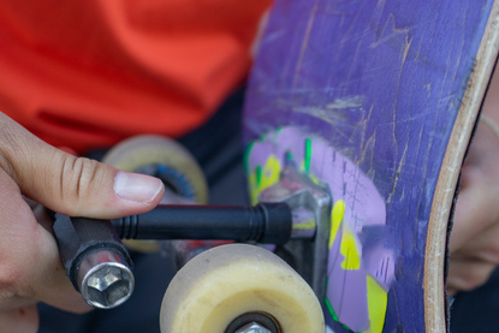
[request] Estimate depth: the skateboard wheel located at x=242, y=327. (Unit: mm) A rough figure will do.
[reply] 263
